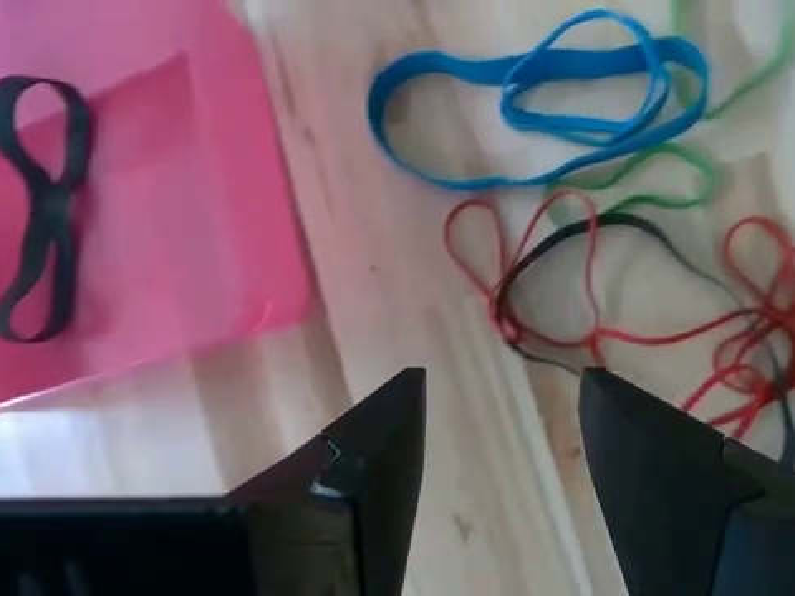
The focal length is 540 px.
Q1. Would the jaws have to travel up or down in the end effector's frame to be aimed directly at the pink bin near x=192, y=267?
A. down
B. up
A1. A

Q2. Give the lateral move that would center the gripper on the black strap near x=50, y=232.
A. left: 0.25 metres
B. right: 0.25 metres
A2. A

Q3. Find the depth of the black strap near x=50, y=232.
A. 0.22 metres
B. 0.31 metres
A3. B

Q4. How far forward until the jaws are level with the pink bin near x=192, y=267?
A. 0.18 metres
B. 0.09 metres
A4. A

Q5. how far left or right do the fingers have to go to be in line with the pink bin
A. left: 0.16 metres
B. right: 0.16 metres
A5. A

